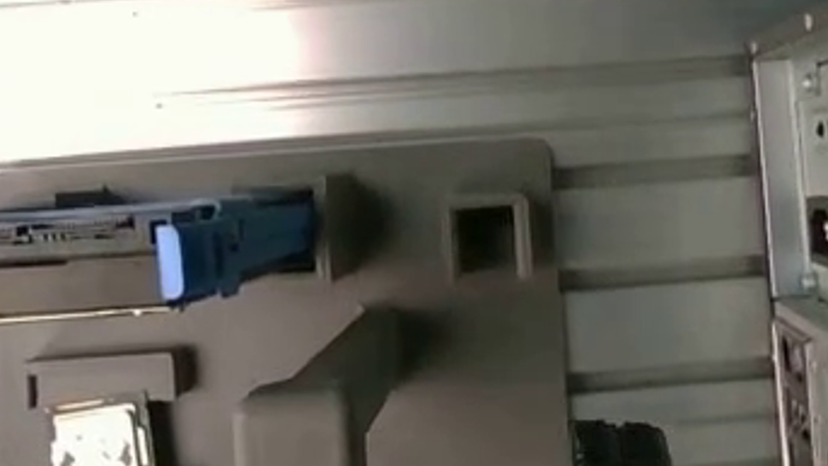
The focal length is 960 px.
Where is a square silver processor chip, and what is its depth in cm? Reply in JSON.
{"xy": [100, 452], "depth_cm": 34.7}
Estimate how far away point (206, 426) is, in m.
0.361
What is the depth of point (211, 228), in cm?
22.2
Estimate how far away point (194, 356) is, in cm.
36.2
